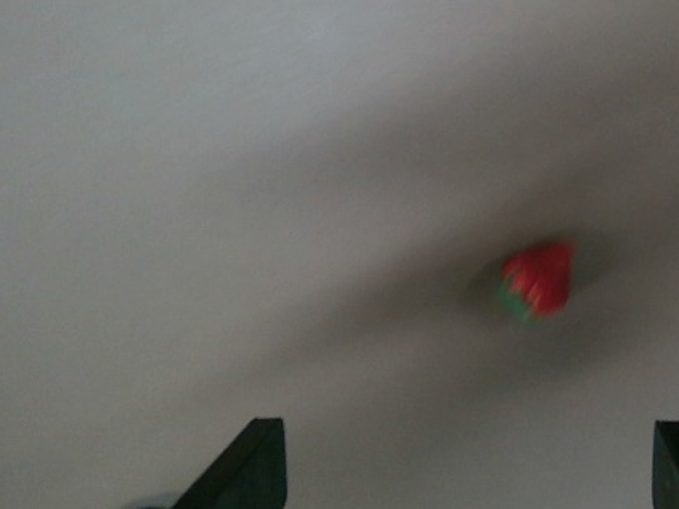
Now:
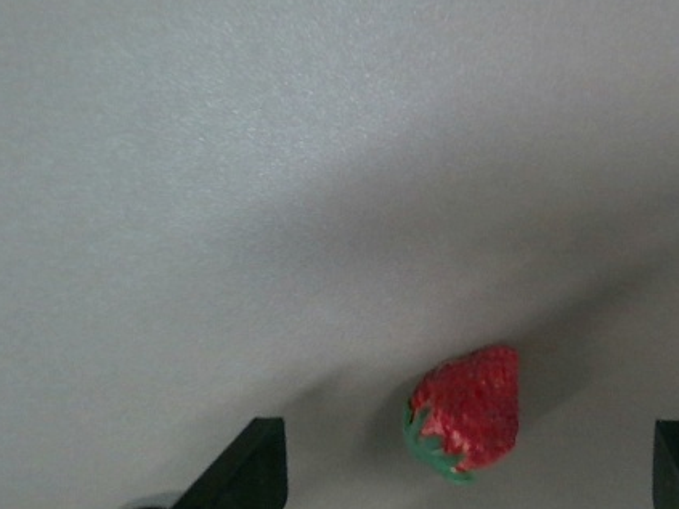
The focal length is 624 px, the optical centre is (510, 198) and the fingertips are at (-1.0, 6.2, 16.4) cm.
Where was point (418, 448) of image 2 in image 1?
[505, 299]
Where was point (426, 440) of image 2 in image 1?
[511, 295]
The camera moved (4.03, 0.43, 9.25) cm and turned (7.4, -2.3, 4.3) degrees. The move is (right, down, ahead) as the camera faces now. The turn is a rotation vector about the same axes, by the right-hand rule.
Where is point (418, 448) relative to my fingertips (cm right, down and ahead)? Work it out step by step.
Same point in image 1: (505, 299)
Lens distortion: small
With the camera's turn undone = (505, 299) rotated by (-7.4, 2.3, -4.3) degrees = (541, 383)
Shift in x = 541 - 418 = 123 px
Pixels from centre = 541 - 510 = 31 px
Depth = (focal length * move right - pixels from centre * move ahead) / shift = (624 * 4.03 - 31 * 9.25) / 123 = (2514.72 - 286.75) / 123 = 2227.97 / 123 = 18.1 cm
Right of the camera = (x - centre x) * depth / focal length = (418 - 510) * 18.1 / 624 = -2.7 cm
Down from the camera = (y - centre y) * depth / focal length = (448 - 198) * 18.1 / 624 = 7.3 cm
From the fingertips = (right, down, depth) - fingertips = (-2.7, 7.3, 18.1) - (-1.0, 6.2, 16.4) = (-1.7, 1.1, 1.7) cm
Between the fingers? maybe
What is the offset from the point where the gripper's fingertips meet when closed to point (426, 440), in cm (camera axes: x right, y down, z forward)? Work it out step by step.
Same point in image 1: (511, 295)
Lens distortion: small
With the camera's turn undone = (511, 295) rotated by (-7.4, 2.3, -4.3) degrees = (547, 378)
Shift in x = 547 - 426 = 121 px
Pixels from centre = 547 - 510 = 37 px
Depth = (focal length * move right - pixels from centre * move ahead) / shift = (624 * 4.03 - 37 * 9.25) / 121 = (2514.72 - 342.25) / 121 = 2172.47 / 121 = 18.0 cm
Right of the camera = (x - centre x) * depth / focal length = (426 - 510) * 18.0 / 624 = -2.4 cm
Down from the camera = (y - centre y) * depth / focal length = (440 - 198) * 18.0 / 624 = 7.0 cm
From the fingertips = (right, down, depth) - fingertips = (-2.4, 7.0, 18.0) - (-1.0, 6.2, 16.4) = (-1.4, 0.8, 1.6) cm
Between the fingers? maybe
